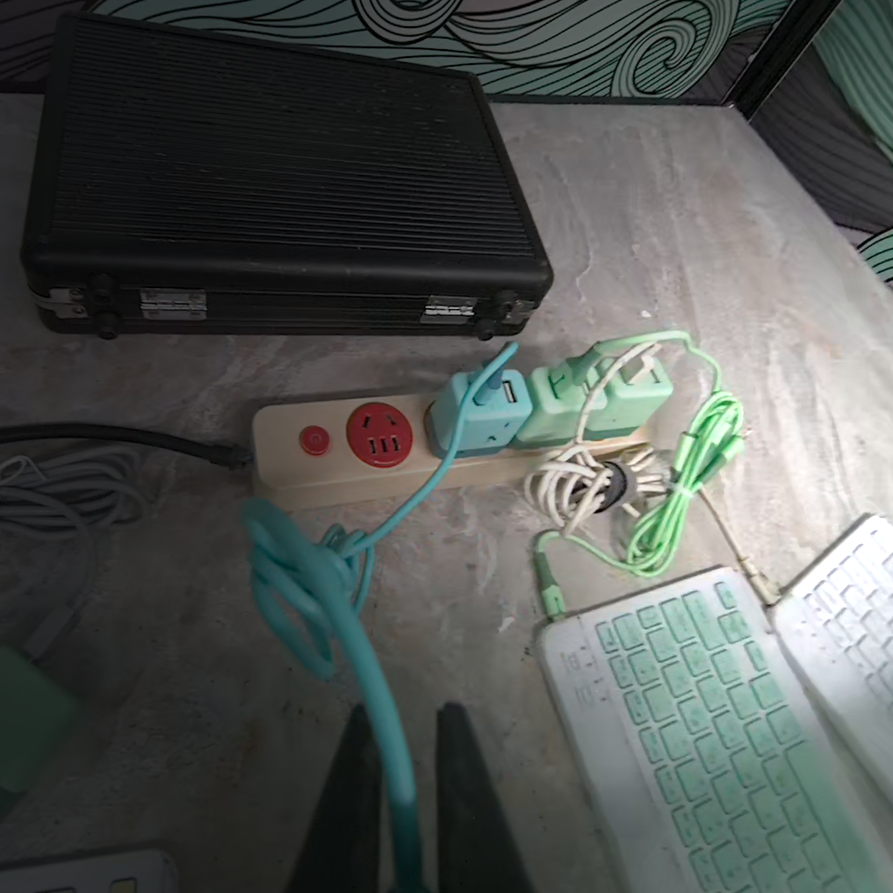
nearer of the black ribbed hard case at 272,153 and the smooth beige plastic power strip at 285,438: the smooth beige plastic power strip
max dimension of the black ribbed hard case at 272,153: 29.1 centimeters
